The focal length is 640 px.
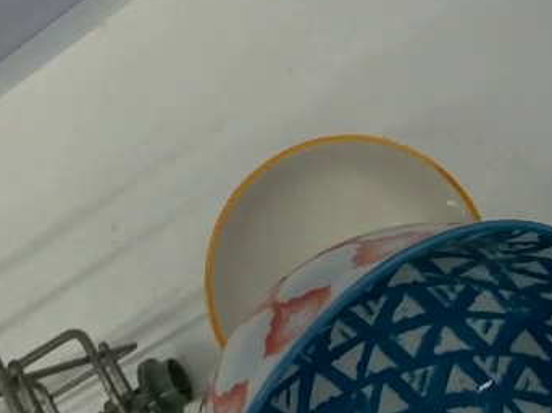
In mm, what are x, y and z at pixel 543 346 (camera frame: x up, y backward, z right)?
(-35, -165, 67)

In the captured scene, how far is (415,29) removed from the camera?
12.82 inches

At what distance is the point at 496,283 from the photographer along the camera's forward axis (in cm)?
16.3

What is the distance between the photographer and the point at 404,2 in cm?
32.7

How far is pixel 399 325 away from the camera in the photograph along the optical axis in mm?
161

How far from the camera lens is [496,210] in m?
0.31

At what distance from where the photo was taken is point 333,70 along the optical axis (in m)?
0.33

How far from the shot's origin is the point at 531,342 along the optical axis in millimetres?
165

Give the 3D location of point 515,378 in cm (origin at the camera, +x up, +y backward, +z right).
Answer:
(-4.4, -16.5, 6.1)

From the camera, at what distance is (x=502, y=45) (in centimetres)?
31.8

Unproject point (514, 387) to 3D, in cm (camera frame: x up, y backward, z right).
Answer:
(-4.6, -16.5, 6.0)

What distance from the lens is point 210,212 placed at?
0.33 metres
